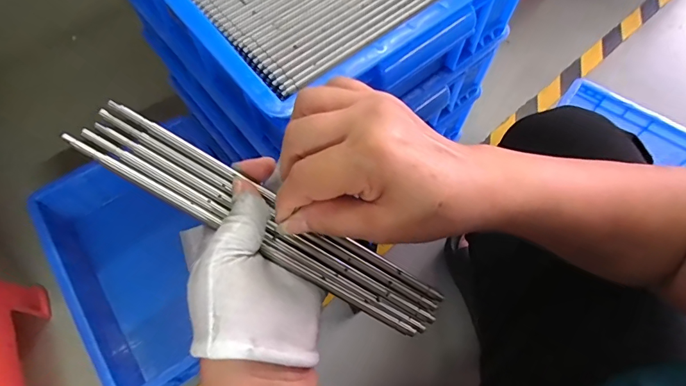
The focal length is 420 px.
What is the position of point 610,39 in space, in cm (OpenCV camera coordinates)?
(65.0, -37.4, 103.2)

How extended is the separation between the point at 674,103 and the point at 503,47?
0.52 meters

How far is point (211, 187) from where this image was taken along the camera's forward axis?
0.28 meters

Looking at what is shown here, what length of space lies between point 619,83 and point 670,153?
0.29m

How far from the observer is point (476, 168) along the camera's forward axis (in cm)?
23.6

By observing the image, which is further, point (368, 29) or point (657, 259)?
point (368, 29)

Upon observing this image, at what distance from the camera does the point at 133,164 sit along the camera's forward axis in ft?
0.88

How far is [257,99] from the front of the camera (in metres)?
0.31

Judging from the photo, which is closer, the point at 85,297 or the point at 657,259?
the point at 657,259

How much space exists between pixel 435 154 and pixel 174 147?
6.47 inches

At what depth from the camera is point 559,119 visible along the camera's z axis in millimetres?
406

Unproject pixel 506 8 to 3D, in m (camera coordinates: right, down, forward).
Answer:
(0.169, -0.192, 0.440)

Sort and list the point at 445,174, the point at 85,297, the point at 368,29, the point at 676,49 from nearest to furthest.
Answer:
the point at 445,174 → the point at 368,29 → the point at 85,297 → the point at 676,49

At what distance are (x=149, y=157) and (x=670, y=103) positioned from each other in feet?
4.33

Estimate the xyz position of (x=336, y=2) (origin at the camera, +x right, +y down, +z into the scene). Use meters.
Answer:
(-0.006, -0.182, 0.405)

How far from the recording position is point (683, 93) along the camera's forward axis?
109.1 cm

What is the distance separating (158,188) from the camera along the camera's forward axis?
0.876 ft

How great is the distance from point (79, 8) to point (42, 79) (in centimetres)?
18.9

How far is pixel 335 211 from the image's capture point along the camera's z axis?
0.23m

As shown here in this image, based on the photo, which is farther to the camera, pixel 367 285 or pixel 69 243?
pixel 69 243

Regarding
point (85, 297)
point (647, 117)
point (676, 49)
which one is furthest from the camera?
point (676, 49)

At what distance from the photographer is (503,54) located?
3.293ft

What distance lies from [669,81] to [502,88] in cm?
43.3
